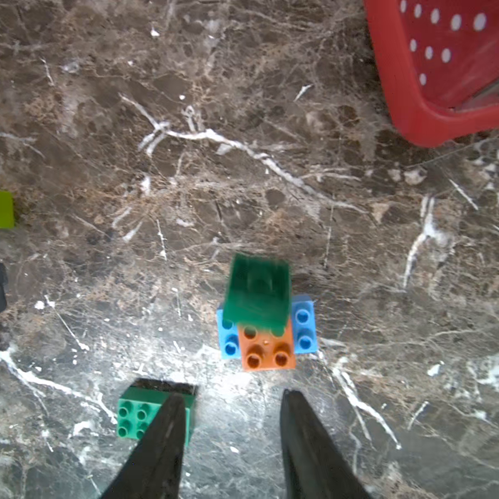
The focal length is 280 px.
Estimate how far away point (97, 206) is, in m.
0.255
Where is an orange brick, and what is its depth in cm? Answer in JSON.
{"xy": [267, 352], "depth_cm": 16.5}
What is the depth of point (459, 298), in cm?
22.5
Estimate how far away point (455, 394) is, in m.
0.229
